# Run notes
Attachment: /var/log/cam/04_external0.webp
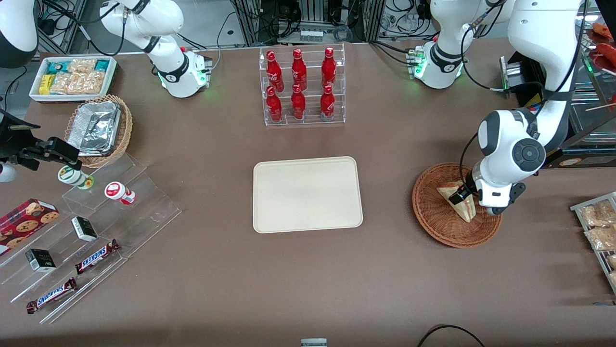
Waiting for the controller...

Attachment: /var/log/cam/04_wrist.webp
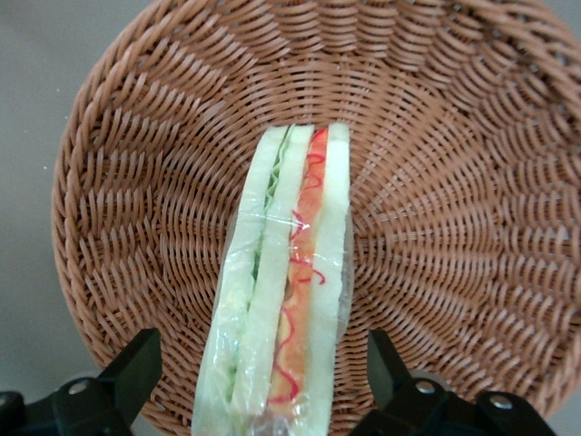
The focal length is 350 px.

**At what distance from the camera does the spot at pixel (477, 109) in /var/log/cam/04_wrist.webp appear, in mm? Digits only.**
189

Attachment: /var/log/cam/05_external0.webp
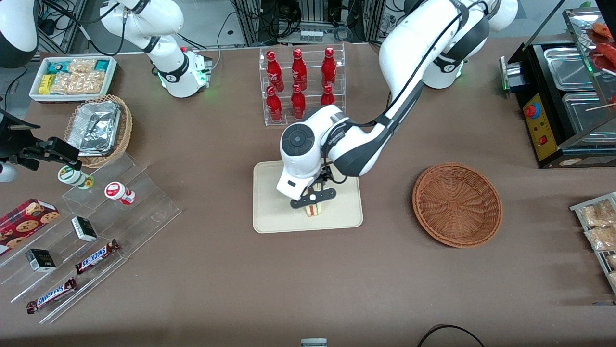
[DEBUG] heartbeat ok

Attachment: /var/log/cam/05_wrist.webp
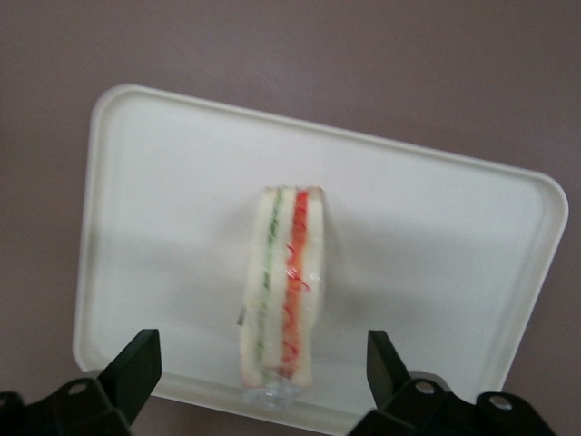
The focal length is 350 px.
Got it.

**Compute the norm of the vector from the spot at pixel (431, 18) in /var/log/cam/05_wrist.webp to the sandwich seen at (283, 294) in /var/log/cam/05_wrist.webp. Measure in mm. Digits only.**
228

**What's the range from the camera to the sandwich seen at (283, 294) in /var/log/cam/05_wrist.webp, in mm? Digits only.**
233

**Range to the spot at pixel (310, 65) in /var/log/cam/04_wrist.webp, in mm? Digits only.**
199

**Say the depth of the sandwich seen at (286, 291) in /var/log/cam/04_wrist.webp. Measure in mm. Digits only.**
138

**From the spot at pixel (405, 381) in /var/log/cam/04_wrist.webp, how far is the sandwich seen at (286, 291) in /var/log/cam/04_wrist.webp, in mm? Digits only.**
53

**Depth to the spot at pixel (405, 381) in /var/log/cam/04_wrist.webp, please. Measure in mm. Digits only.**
110

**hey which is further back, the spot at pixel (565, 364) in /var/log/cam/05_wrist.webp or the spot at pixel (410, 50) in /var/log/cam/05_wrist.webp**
spot at pixel (565, 364) in /var/log/cam/05_wrist.webp

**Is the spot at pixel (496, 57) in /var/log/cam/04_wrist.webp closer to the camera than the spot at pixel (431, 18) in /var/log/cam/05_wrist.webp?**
yep

